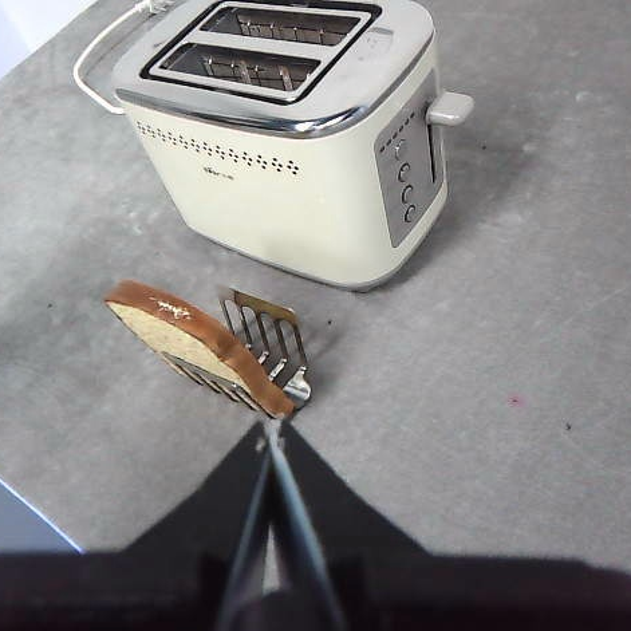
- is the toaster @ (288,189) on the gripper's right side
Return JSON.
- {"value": true}
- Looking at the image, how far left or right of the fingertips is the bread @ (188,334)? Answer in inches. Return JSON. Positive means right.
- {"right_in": -2.0}
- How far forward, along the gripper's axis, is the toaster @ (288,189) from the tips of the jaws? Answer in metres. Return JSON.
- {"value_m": 0.334}
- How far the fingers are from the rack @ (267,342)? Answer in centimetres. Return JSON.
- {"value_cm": 38.4}
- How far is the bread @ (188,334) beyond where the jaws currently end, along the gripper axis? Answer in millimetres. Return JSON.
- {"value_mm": 232}
